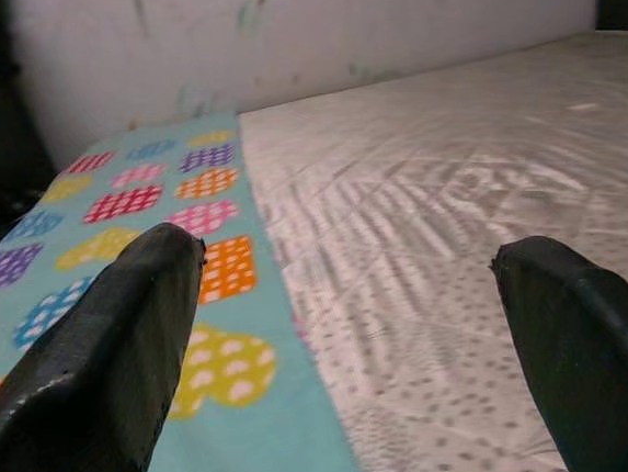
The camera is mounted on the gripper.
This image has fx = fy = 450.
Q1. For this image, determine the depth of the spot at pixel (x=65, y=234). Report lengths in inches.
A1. 29.2 inches

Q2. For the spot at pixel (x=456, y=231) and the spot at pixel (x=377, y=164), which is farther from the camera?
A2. The spot at pixel (x=377, y=164)

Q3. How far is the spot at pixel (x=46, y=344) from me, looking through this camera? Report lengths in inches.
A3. 2.4 inches

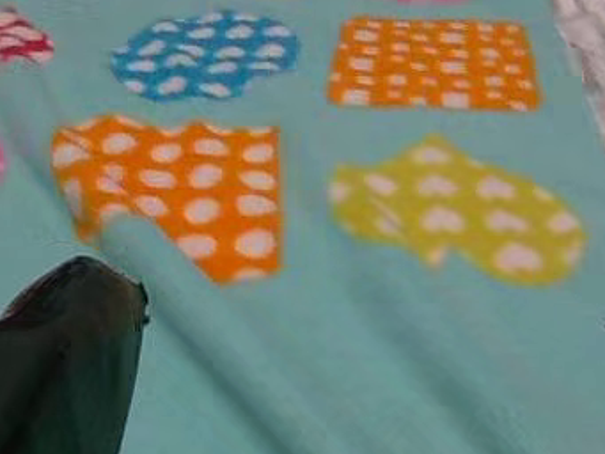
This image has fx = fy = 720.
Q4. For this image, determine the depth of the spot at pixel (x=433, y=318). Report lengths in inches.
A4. 11.5 inches

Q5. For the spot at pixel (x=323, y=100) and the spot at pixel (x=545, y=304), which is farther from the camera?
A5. The spot at pixel (x=323, y=100)

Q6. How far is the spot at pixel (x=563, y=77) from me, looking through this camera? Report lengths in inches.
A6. 18.6 inches

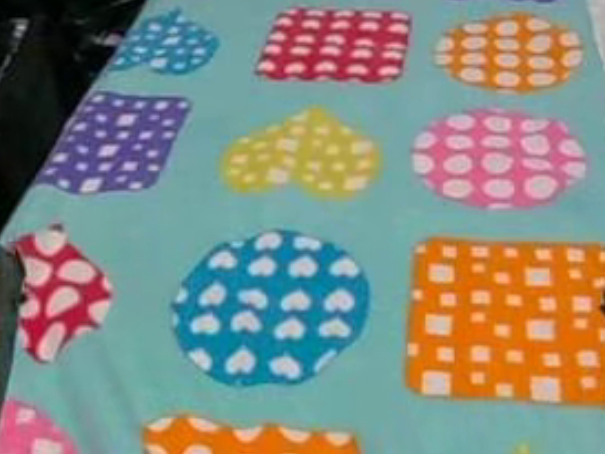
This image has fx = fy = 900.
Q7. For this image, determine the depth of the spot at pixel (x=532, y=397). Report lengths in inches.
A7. 20.6 inches

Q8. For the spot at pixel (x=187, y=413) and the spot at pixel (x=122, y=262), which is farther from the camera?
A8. The spot at pixel (x=122, y=262)

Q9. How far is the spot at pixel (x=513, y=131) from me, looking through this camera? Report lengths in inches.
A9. 28.4 inches

